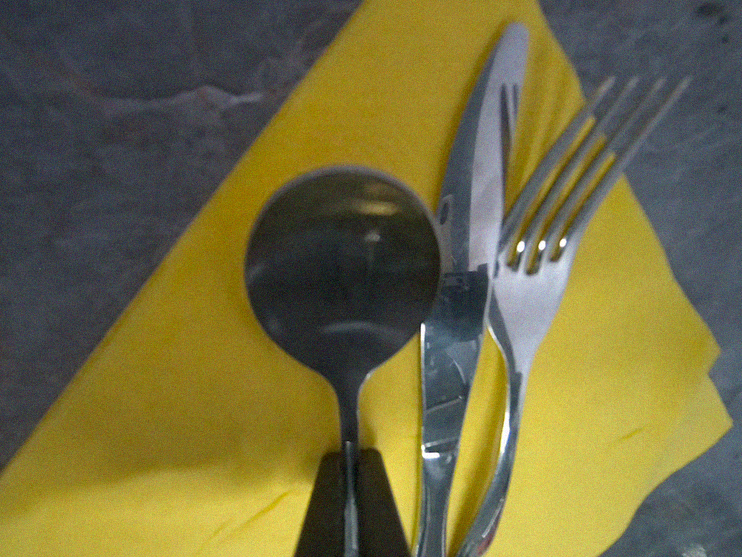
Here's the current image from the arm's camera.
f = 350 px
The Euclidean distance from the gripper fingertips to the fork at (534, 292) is 7 cm.
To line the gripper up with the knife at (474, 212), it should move 3 cm right and 7 cm up.
